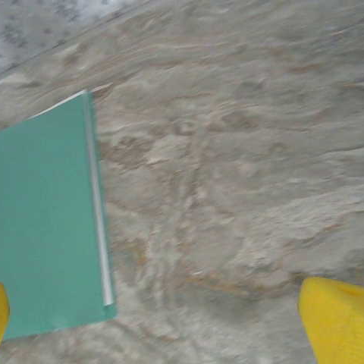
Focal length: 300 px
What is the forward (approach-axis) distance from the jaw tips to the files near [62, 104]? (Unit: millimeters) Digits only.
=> 385
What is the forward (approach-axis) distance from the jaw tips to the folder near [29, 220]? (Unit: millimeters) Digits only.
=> 274
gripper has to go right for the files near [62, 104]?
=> no
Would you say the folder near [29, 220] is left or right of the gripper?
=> left
